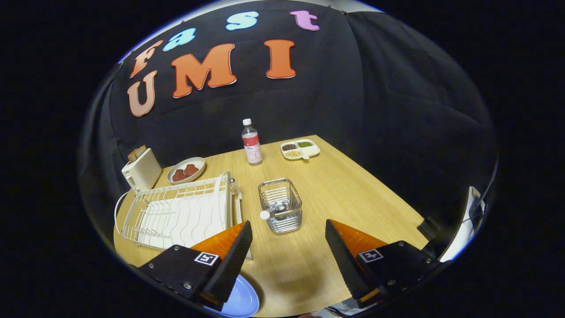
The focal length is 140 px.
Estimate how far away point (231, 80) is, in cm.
54.0
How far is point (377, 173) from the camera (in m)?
0.787
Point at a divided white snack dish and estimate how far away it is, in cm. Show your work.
Location: (300, 149)
Edge pixels: (281, 152), (318, 147)
Size in pixels = √((318 − 281)² + (152 − 147)²) = 37 px
Real size ≈ 15.3 cm
Distance = focal length × real size / size in pixels = 140 × 15.3 / 37 = 57.9 cm
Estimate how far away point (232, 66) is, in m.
0.496
